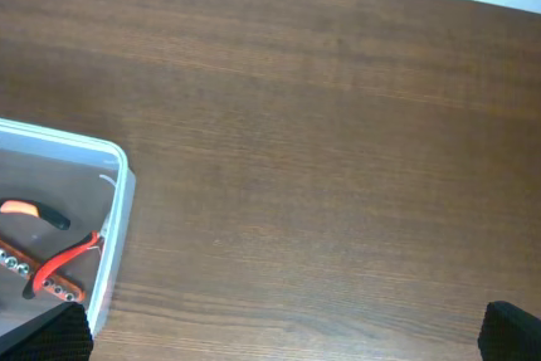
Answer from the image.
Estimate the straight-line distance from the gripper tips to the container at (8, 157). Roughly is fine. Around 43 cm
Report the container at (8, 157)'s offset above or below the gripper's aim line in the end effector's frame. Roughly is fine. Down 9 cm
